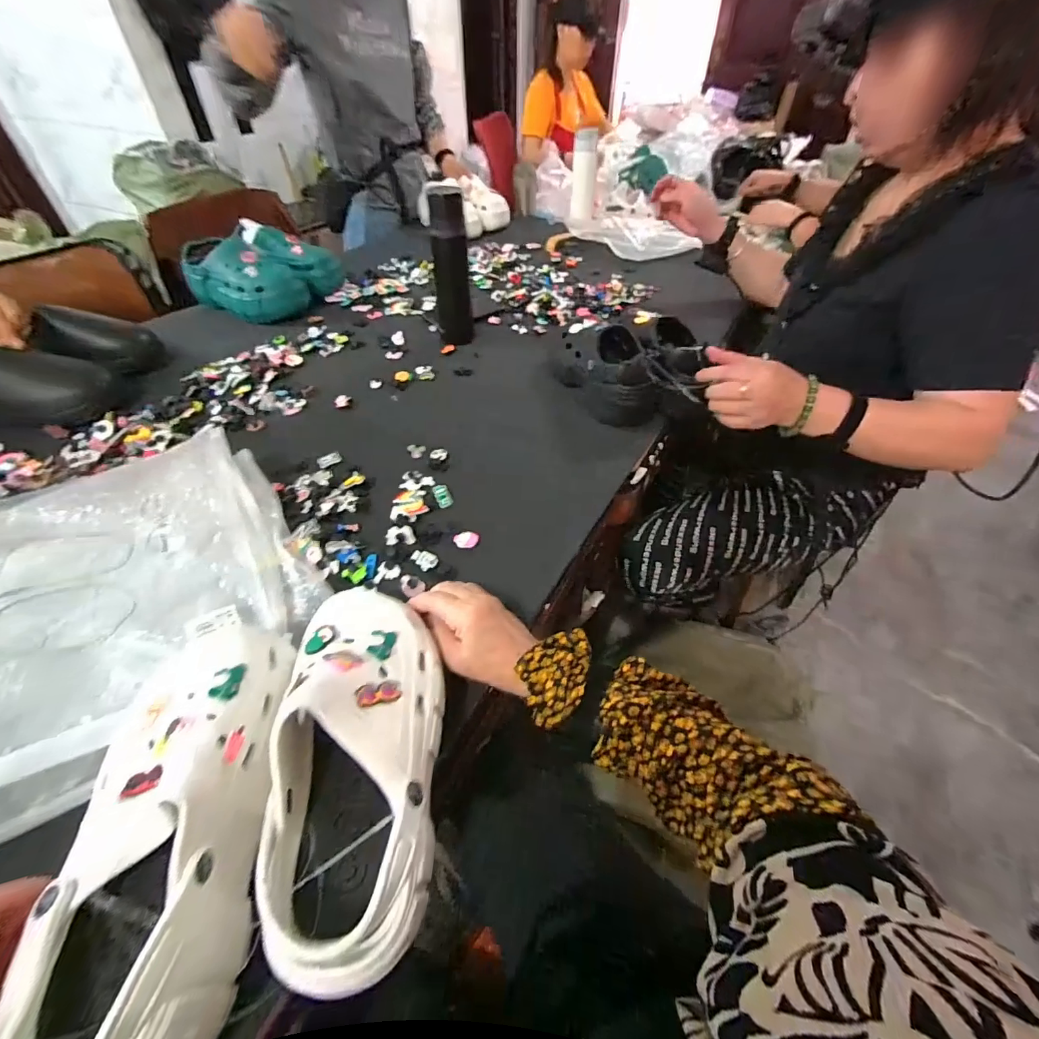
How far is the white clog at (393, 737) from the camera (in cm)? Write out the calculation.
Edge pixels: (373, 589), (326, 1001)
Real span ≈ 29.0 cm
Span in the image = √((373 − 326)² + (1001 − 589)²) = 415 px
Focal length ≈ 470 px
Depth = focal length × real span ÷ span in the image = 470 × 29.0 ÷ 415 = 32.8 cm
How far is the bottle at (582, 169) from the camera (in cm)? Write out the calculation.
Edge pixels: (586, 127), (582, 223)
Real span ≈ 26.0 cm
Span in the image = √((586 − 582)² + (223 − 127)²) = 96 px
Depth = focal length × real span ÷ span in the image = 470 × 26.0 ÷ 96 = 127.3 cm
